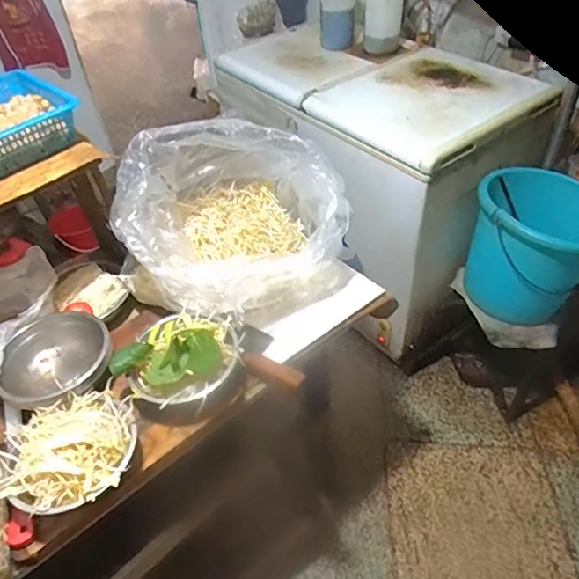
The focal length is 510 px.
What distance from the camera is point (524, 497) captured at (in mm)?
1445

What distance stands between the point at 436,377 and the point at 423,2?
51.33 inches

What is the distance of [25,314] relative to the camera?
2.920 feet

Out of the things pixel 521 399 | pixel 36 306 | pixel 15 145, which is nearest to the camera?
pixel 15 145

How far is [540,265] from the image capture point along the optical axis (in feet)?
4.199

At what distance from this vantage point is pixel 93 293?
988mm

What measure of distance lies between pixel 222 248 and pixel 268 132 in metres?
0.271

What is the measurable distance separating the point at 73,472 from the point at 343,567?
90.9 centimetres

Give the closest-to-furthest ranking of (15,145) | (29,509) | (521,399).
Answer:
(29,509) < (15,145) < (521,399)

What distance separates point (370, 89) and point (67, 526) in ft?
4.317

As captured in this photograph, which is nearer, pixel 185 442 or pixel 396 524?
pixel 185 442

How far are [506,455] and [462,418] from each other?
0.164 metres

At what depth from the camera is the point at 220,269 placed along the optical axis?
2.989ft

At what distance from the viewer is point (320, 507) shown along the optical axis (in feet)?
4.187

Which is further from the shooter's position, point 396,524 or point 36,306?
point 396,524

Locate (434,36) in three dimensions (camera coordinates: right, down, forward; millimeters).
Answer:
(521, -911, 1834)

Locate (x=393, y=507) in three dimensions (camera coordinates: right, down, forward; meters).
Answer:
(0.294, 0.614, 1.437)

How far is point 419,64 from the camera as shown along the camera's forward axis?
1.596m

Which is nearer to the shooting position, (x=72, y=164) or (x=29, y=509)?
(x=29, y=509)

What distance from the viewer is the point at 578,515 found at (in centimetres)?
140.9

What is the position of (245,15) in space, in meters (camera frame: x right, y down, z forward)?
(-0.179, -1.102, 2.048)

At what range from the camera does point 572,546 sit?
1356 millimetres

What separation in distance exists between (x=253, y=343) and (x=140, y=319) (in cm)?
24.9
